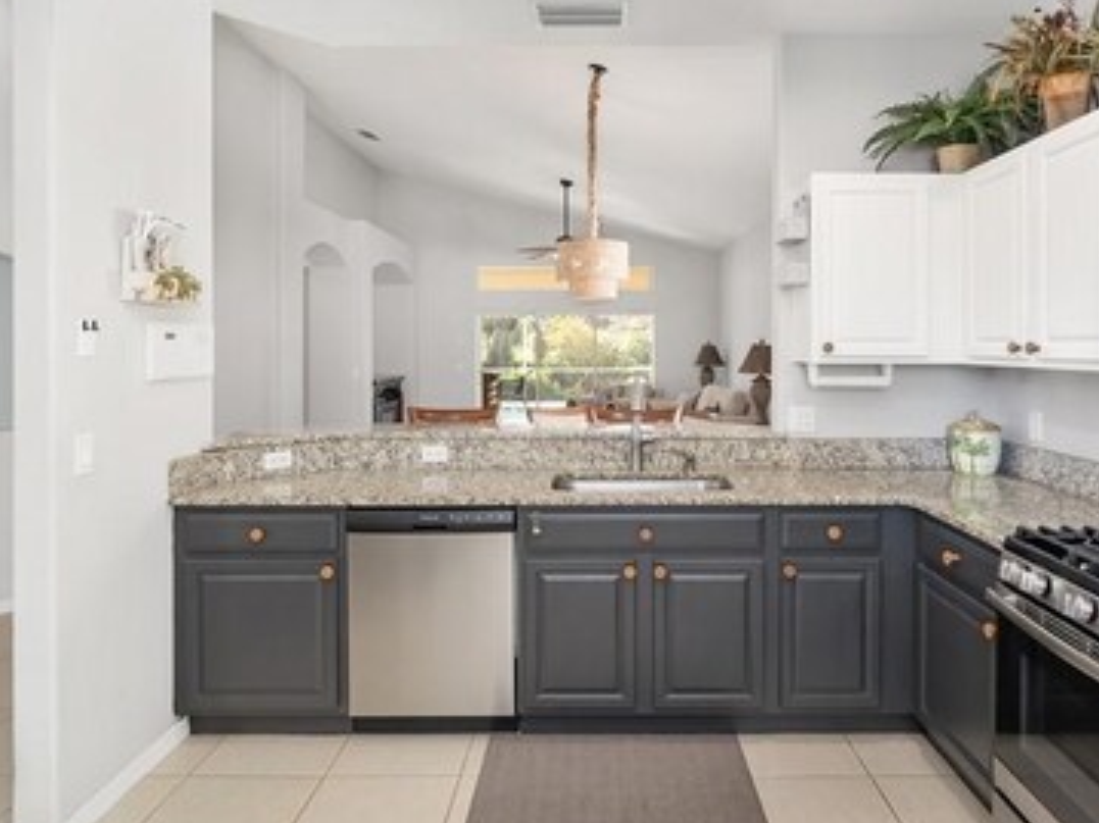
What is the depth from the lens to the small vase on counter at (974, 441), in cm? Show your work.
Edge pixels: (973, 412), (974, 477)
Actual size parallel to the image plane ≈ 25.6 cm
Apparent size = √((974 - 973)² + (477 - 412)²) = 65 px
Focal length ≈ 810 px
Depth = focal length · actual size / apparent size = 810 · 25.6 / 65 = 319.0 cm
